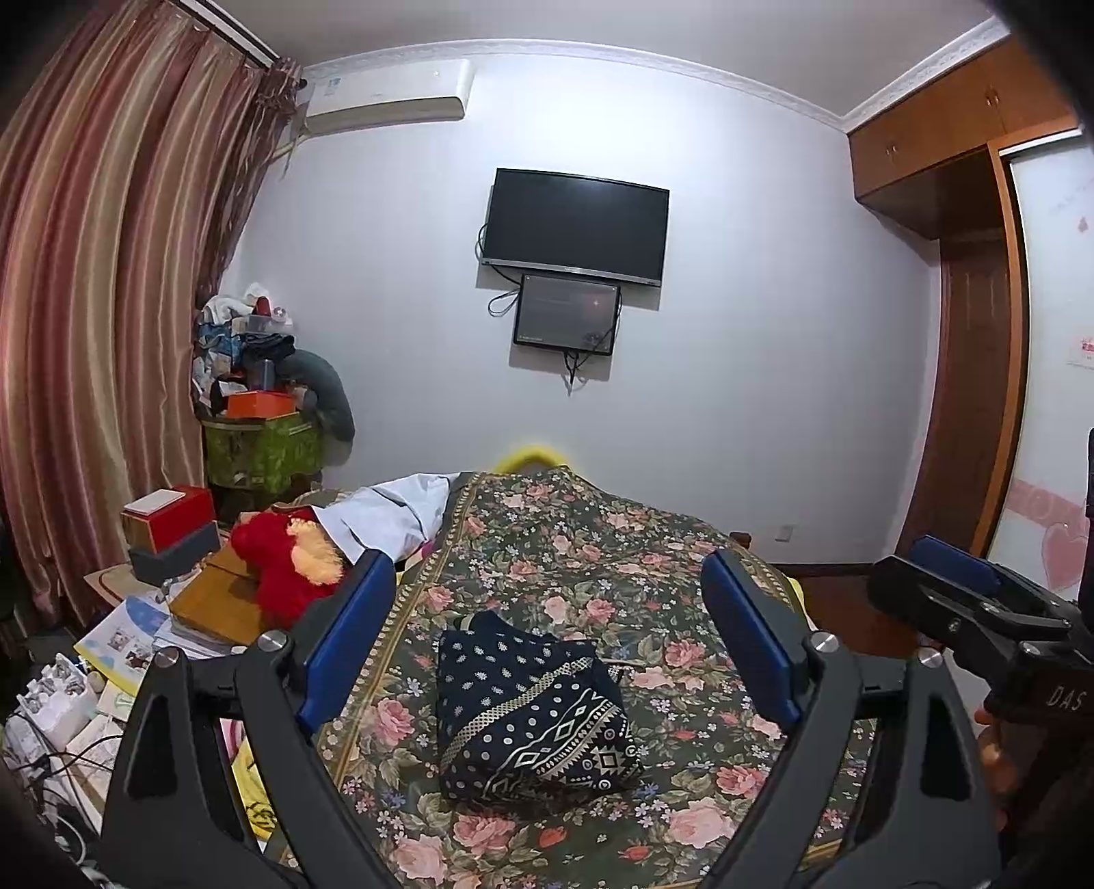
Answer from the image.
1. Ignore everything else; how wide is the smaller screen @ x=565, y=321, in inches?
15.6
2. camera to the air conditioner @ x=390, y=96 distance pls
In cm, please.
134.8
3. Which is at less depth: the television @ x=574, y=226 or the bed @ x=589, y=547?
bed
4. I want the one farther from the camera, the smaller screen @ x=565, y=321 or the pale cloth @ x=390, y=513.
smaller screen
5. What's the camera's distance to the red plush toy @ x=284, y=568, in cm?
57.9
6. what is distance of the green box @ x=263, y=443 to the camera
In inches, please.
53.0
